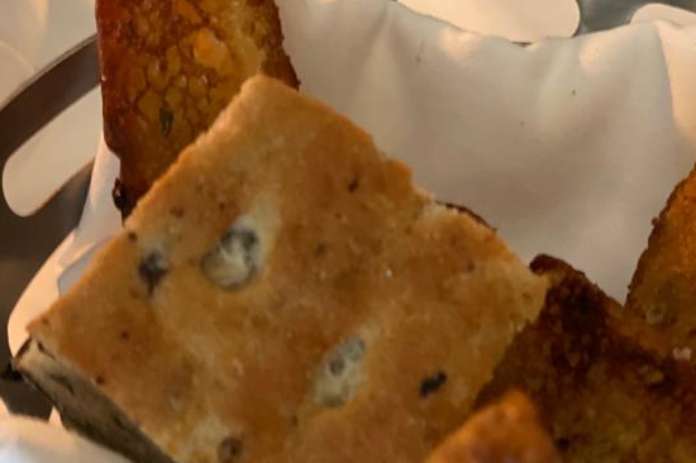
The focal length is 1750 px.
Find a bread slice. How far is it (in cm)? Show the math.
Pixel: (286, 324)
Edges: (32, 332), (537, 313)
Size in the image = √((537 - 32)² + (332 - 313)²) = 505 px
Actual size ≈ 7.7 cm
Distance from the camera = focal length · actual size / size in the image = 1750 · 7.7 / 505 = 26.7 cm
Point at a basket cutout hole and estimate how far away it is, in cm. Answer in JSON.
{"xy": [499, 9], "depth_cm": 39.8}
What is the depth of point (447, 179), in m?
0.34
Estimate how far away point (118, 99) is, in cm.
30.7
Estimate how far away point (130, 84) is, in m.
0.31
